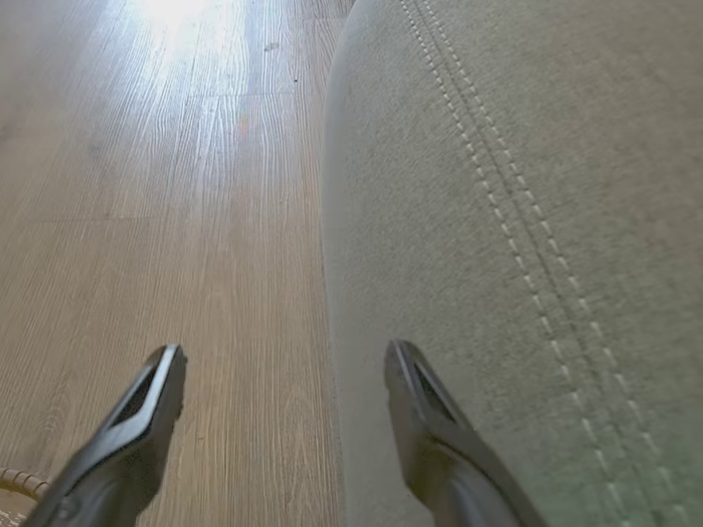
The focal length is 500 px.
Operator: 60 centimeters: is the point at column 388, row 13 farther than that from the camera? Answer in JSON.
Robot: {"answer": false}
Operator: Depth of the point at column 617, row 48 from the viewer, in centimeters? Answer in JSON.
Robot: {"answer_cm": 17.4}
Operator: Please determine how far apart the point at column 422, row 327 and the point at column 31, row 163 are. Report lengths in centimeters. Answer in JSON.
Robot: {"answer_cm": 71.5}
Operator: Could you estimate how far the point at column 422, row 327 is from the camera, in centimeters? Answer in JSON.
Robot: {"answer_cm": 16.9}
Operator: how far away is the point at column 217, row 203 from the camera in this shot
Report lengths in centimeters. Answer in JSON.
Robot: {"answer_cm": 63.4}
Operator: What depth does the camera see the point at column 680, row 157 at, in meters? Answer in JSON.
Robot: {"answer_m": 0.138}
